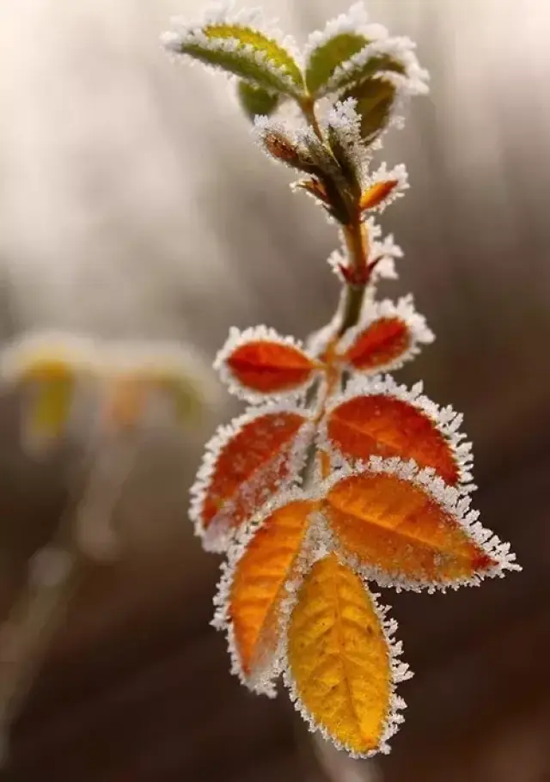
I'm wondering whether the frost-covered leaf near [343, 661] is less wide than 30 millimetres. yes
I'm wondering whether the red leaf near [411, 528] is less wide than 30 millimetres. yes
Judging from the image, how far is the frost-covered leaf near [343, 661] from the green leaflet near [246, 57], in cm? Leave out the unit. 7.1
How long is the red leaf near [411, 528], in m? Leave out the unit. 0.023
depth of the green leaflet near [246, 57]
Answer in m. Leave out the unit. 0.137
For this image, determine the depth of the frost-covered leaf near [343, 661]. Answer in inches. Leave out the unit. 5.0
